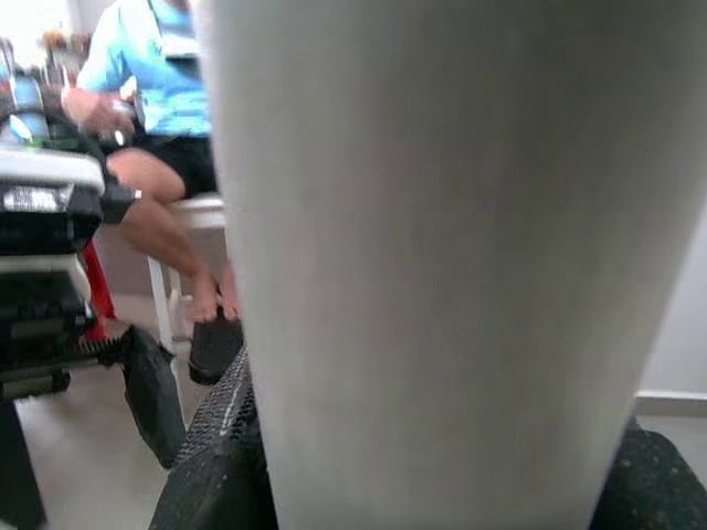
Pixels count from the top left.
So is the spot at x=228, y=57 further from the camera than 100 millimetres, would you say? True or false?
false
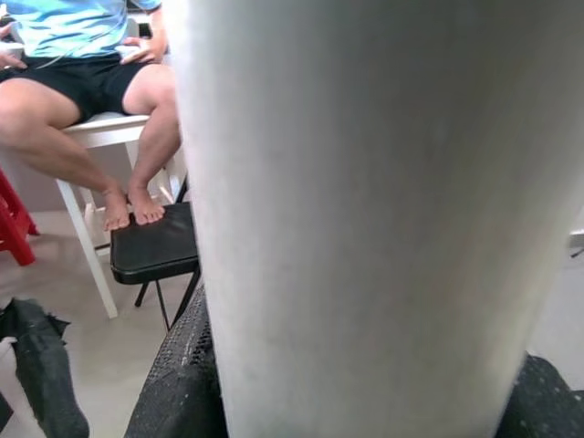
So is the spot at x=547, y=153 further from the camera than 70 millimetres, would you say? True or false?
false
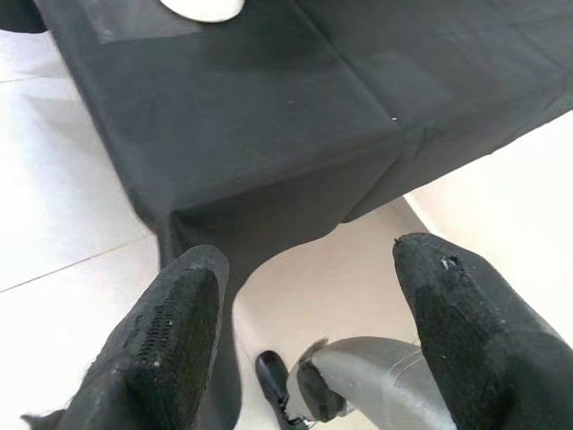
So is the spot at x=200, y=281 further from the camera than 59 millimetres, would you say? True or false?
true
